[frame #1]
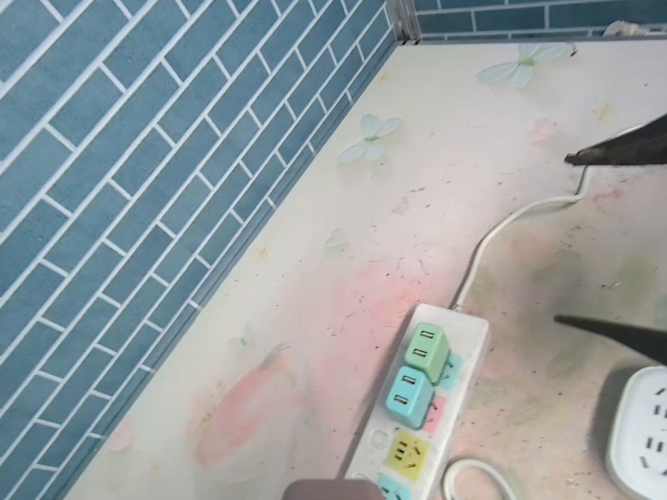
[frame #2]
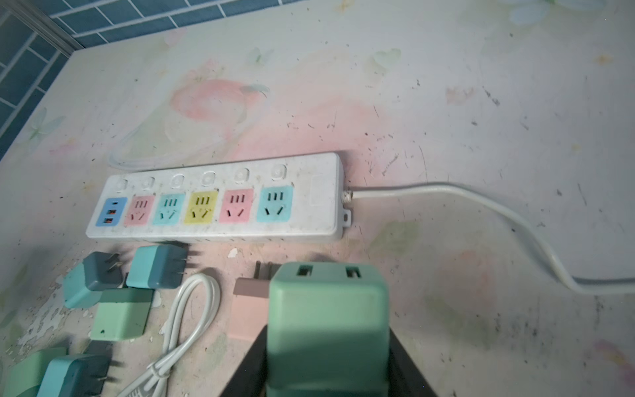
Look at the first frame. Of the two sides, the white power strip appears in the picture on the right.
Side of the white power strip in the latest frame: left.
